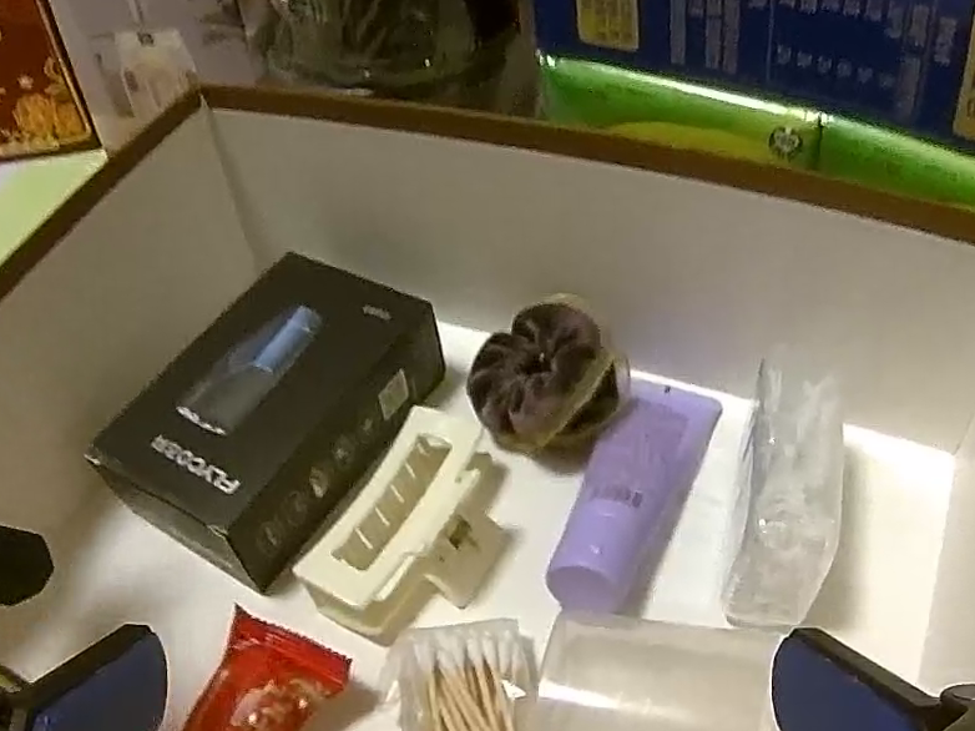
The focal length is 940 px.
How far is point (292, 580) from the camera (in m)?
0.35
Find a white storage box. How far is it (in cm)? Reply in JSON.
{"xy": [705, 261], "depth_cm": 33.2}
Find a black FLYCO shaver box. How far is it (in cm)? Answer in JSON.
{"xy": [268, 418], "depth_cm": 34.1}
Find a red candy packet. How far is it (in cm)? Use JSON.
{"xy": [268, 682], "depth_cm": 29.2}
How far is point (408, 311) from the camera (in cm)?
37.1
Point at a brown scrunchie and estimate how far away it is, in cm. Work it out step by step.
Position in the image: (545, 378)
Edge pixels: (505, 331), (591, 437)
Size in pixels = sqrt((591 - 505)^2 + (437 - 331)^2) = 136 px
True size: about 5.3 cm
Distance = focal length * true size / size in pixels = 940 * 5.3 / 136 = 36.6 cm
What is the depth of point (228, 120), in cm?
38.6
